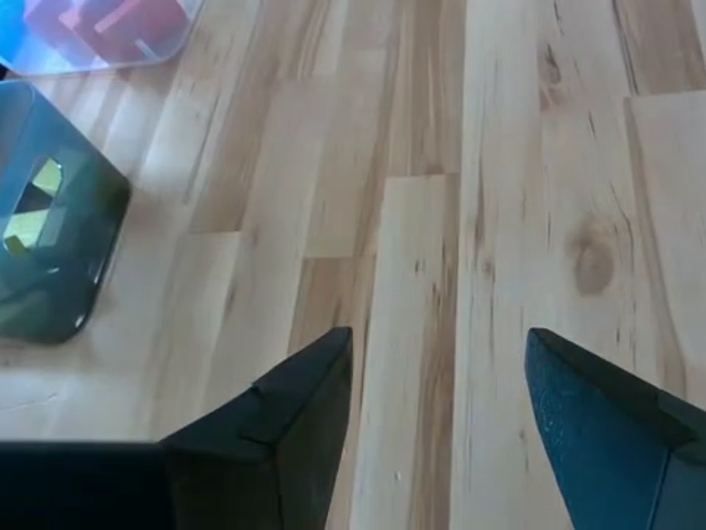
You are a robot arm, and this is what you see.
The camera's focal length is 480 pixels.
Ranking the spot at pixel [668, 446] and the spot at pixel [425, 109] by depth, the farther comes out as the spot at pixel [425, 109].
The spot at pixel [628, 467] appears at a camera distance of 2.5 in.
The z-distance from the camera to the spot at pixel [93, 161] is 12.4 in.
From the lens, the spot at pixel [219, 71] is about 14.7 in away.
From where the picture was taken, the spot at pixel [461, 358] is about 8.8 in away.
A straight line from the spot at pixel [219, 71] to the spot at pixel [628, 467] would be 15.0 in long.
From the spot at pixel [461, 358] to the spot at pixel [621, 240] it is 3.8 in.
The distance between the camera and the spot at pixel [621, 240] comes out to 8.7 in.
